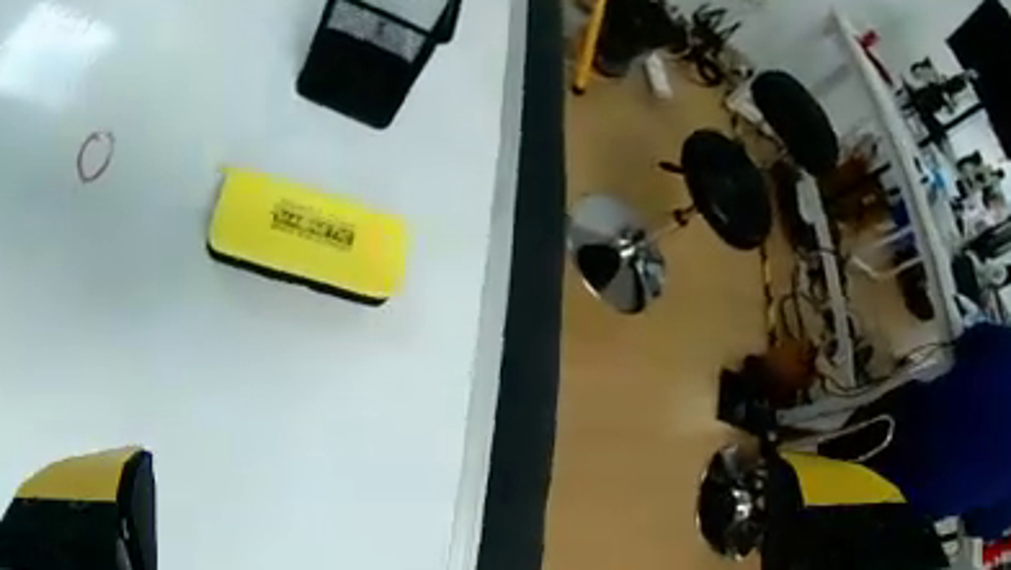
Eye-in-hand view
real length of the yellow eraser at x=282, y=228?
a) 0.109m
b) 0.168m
a)
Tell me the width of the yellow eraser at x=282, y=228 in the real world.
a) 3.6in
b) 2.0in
b)
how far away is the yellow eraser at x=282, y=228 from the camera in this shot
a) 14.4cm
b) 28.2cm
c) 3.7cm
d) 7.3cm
b)
